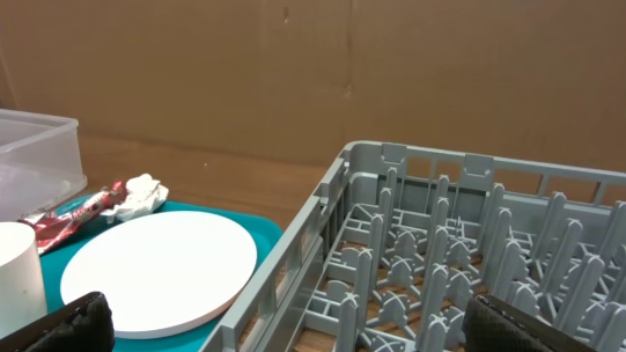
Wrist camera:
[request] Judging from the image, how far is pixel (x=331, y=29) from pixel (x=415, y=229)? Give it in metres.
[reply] approx. 0.325 metres
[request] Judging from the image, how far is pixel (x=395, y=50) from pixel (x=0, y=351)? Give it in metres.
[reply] approx. 0.572 metres
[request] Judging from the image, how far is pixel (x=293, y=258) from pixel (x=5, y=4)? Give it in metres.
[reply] approx. 0.877 metres
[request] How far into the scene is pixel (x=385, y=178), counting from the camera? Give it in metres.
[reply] approx. 0.479 metres
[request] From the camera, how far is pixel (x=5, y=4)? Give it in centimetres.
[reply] approx. 73.7 centimetres
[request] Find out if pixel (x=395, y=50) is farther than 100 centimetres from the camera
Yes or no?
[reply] no
